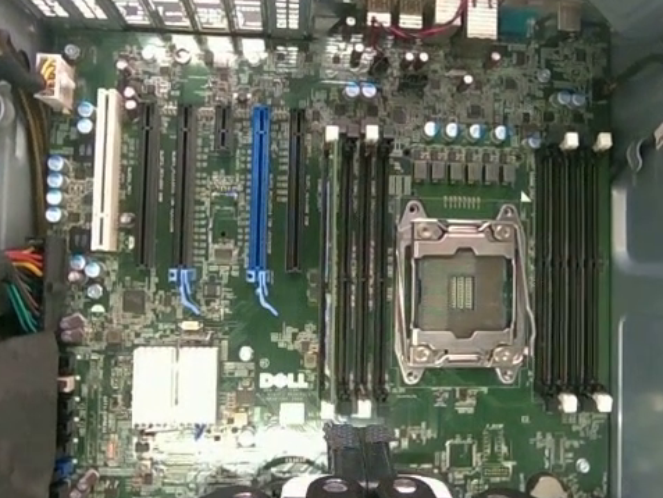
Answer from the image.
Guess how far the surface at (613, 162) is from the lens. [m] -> 0.325 meters
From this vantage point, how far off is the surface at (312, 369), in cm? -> 30.8 centimeters
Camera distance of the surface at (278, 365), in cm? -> 30.6 centimeters
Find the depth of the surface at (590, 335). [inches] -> 12.5 inches
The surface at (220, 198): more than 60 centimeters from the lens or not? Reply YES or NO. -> NO
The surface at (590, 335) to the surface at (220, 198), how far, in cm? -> 22.7 centimeters
